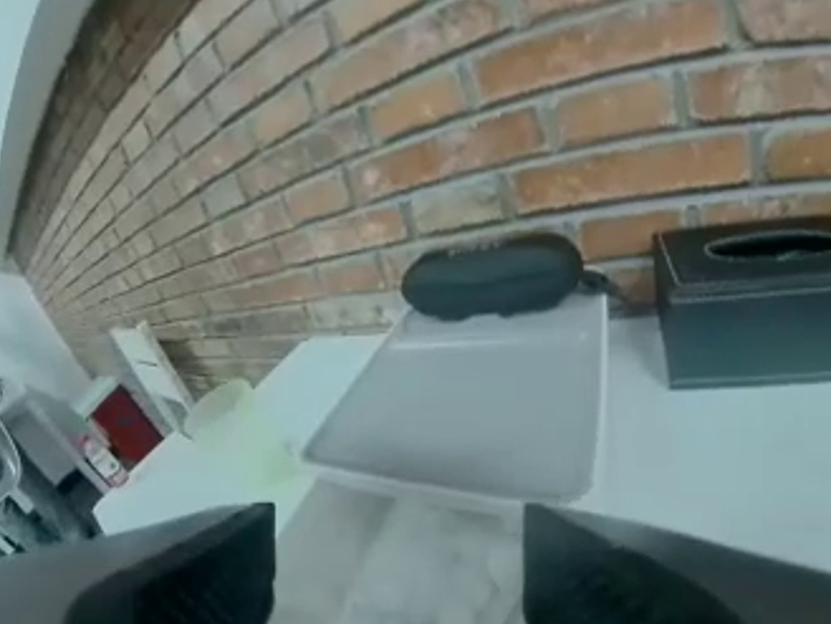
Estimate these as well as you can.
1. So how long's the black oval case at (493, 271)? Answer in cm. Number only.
15.2
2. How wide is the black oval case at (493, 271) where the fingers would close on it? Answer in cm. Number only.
6.0
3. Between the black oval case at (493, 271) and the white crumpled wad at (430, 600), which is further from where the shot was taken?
black oval case
